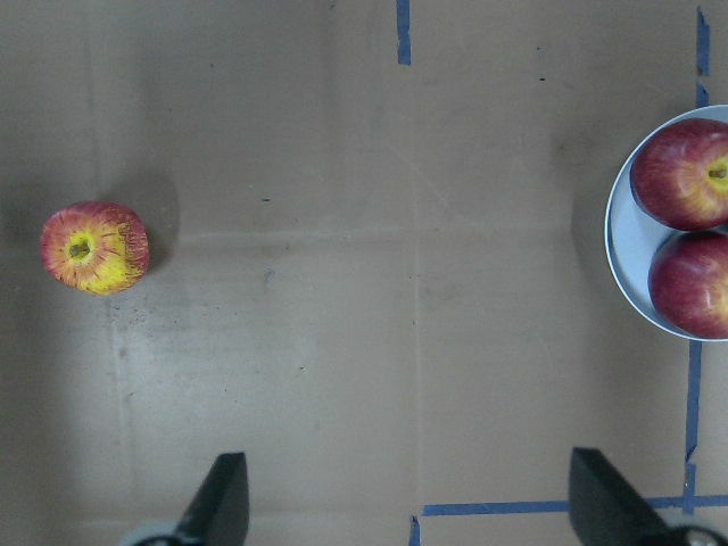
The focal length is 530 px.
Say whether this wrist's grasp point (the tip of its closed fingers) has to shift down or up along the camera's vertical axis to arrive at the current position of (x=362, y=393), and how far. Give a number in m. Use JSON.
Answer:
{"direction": "down", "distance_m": 0.041}

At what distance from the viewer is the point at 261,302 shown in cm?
43.2

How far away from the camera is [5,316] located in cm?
43.0

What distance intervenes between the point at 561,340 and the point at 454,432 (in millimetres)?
118

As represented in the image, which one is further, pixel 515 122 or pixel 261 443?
pixel 261 443

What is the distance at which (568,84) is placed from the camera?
41.4 centimetres

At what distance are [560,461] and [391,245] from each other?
233mm

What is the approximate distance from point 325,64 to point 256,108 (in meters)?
0.064

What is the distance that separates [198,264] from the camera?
0.428 metres

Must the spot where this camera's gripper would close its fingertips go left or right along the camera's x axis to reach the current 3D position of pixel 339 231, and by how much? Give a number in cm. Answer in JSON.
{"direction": "left", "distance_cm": 3.3}

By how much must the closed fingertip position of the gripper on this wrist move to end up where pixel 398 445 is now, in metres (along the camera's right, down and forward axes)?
(0.016, 0.086, 0.285)

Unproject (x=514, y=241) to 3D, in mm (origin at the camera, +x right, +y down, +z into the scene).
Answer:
(121, -27, 427)

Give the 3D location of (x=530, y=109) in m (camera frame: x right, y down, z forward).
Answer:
(0.130, -0.130, 0.415)

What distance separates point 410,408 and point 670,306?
0.214 m

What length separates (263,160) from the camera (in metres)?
0.419

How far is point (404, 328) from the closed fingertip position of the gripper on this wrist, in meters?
0.275

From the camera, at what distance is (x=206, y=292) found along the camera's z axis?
16.96 inches

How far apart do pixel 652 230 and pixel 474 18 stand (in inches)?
8.54

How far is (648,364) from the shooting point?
0.439m

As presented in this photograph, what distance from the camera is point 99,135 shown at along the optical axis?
1.368 ft

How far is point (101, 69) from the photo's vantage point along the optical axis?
41.1 cm

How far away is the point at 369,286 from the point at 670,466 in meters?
0.301

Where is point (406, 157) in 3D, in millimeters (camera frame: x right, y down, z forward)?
(33, -93, 419)
